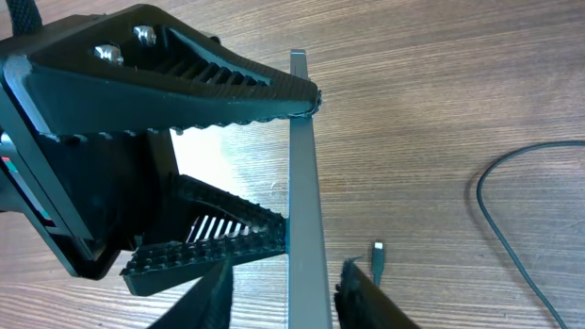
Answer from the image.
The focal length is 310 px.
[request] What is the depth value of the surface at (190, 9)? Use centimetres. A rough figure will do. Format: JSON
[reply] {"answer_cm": 44}
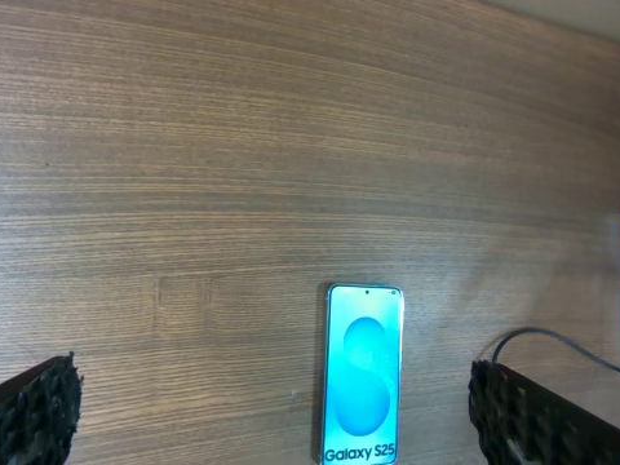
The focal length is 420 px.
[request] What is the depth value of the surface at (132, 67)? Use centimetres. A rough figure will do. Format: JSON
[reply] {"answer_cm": 30}
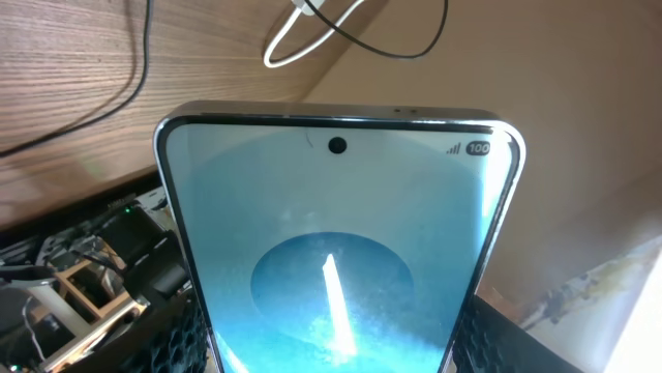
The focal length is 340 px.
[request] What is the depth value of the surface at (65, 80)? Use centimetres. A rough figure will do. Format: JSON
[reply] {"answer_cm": 25}
